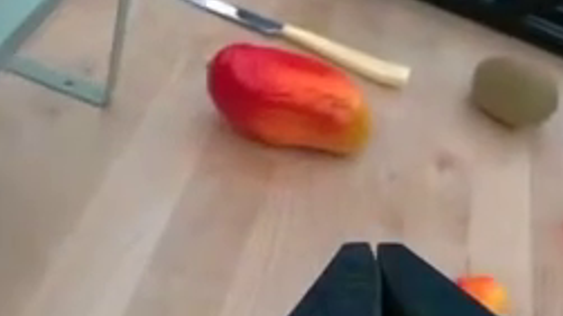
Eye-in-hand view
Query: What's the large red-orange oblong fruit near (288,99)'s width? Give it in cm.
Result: 6.1 centimeters
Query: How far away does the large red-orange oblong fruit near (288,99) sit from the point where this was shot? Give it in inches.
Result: 18.5 inches
